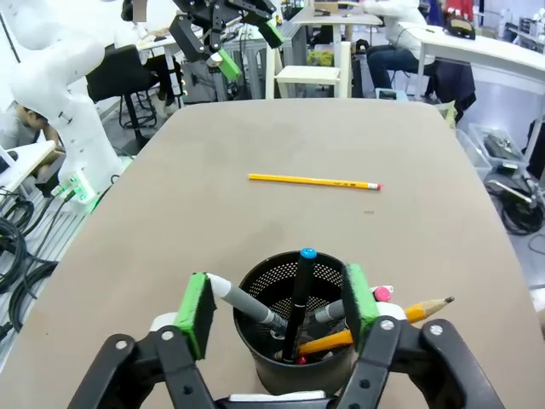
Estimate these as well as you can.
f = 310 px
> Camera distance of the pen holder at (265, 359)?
about 0.154 m
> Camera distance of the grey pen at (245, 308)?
about 0.177 m
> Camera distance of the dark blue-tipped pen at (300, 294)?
about 0.172 m
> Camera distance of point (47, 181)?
about 0.684 m
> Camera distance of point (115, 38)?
about 2.275 m
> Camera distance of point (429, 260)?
about 0.305 m
